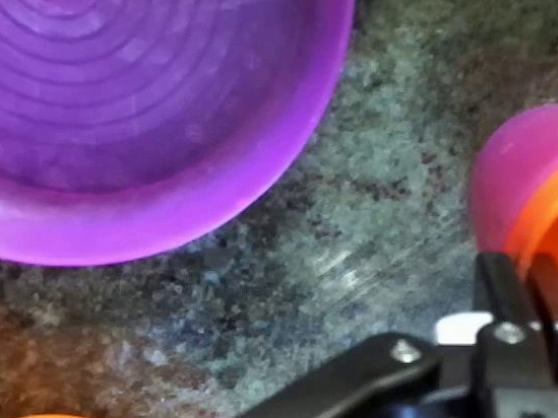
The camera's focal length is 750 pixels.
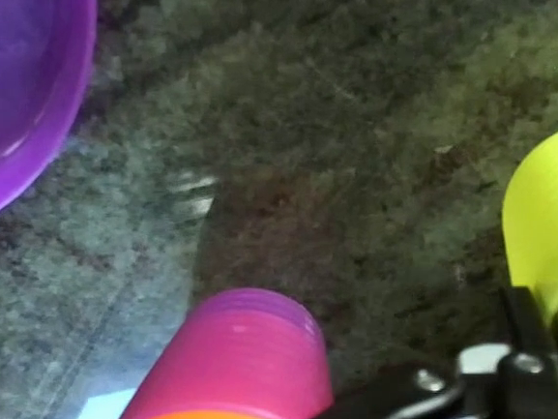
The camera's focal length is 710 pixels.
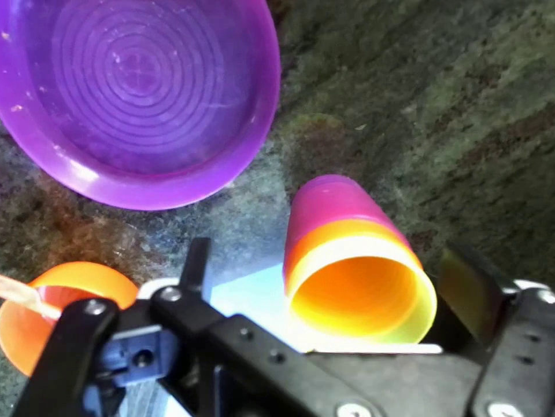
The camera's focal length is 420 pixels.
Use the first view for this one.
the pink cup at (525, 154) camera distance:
0.190 m
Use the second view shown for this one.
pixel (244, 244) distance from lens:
0.270 m
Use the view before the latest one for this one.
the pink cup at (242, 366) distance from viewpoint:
0.220 m
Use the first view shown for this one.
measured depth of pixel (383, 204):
0.260 m
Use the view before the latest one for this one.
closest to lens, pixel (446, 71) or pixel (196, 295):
pixel (446, 71)
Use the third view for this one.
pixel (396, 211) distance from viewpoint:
0.332 m
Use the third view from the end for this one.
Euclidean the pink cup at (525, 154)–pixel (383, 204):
0.076 m
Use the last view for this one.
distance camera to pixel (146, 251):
0.343 m
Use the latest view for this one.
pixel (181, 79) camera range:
0.276 m
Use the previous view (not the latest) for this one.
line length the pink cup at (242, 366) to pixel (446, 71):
0.117 m
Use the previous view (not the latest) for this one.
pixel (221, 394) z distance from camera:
0.201 m
